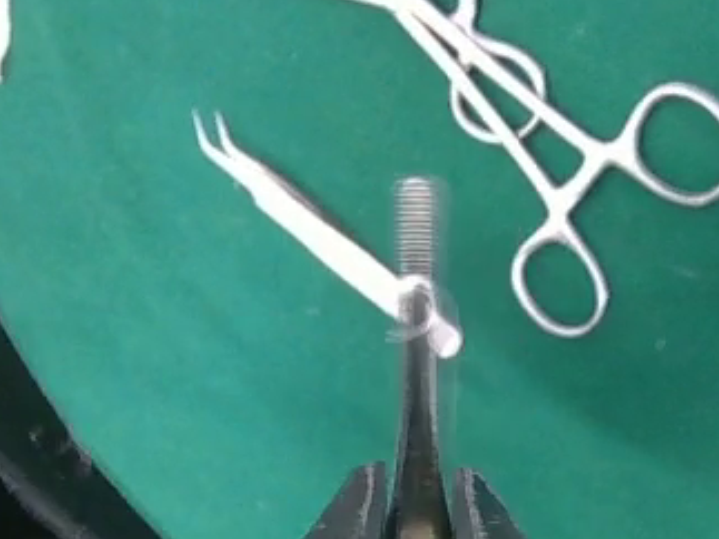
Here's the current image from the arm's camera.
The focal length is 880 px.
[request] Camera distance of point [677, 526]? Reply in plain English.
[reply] It's 21.3 cm away.
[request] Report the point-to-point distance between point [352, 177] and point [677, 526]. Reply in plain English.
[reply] Somewhere around 13.7 cm.
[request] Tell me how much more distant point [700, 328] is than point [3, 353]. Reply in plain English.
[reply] 6.6 cm behind.
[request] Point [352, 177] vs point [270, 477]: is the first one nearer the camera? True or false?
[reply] True
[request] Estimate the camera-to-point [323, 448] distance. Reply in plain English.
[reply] It's 29.9 cm away.
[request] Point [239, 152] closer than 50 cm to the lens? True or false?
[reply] True
